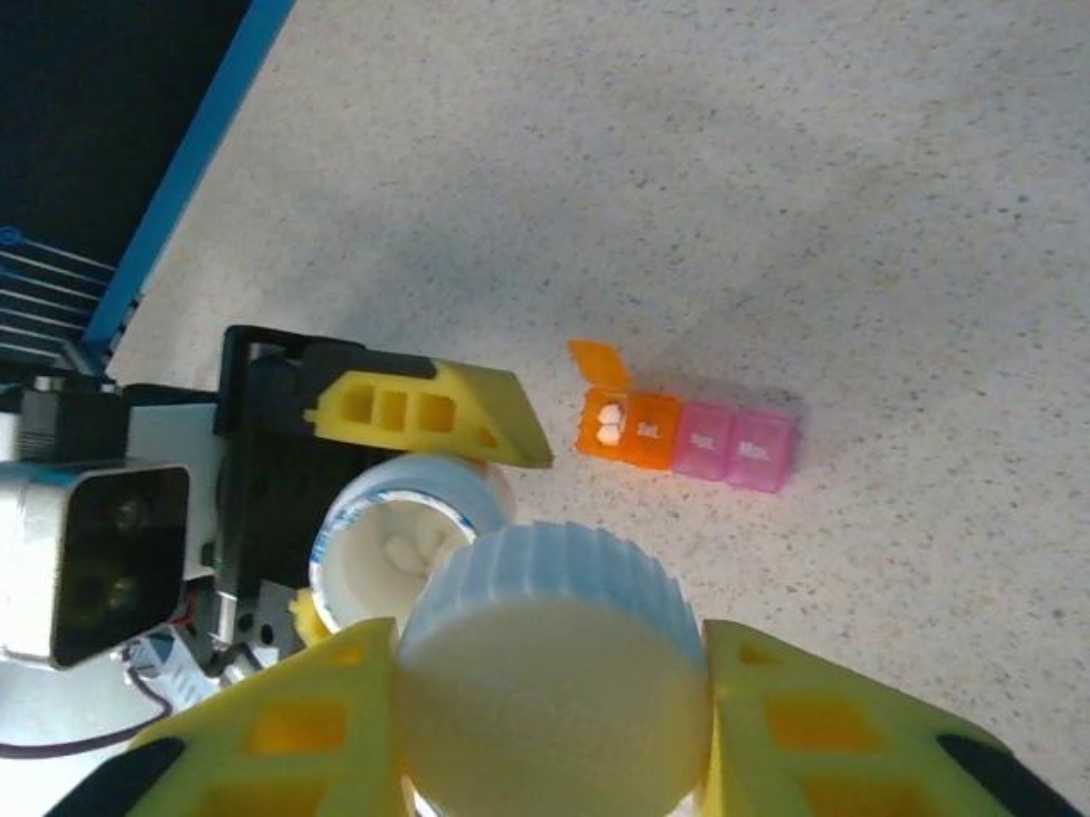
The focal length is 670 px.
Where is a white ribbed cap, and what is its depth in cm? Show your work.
Position in the image: (552, 668)
Edges: (397, 659), (705, 659)
Apparent span = 705 − 397 = 308 px
True span ≈ 3.6 cm
Depth = focal length × true span / apparent span = 670 × 3.6 / 308 = 7.8 cm
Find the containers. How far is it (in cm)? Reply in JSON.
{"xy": [683, 434], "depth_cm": 35.1}
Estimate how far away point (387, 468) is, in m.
0.152
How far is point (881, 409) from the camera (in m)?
0.331
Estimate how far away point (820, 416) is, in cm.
34.3
